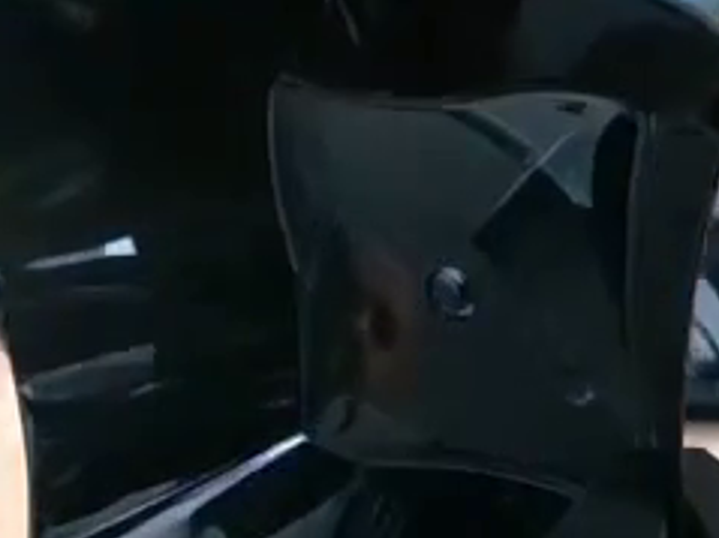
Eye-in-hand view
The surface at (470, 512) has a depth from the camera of 135 mm.
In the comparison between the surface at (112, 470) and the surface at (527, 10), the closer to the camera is the surface at (527, 10).
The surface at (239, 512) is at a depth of 152 mm.
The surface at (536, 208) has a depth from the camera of 122 mm.
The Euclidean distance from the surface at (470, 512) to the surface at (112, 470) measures 57 mm.
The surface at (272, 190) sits 145 mm from the camera.
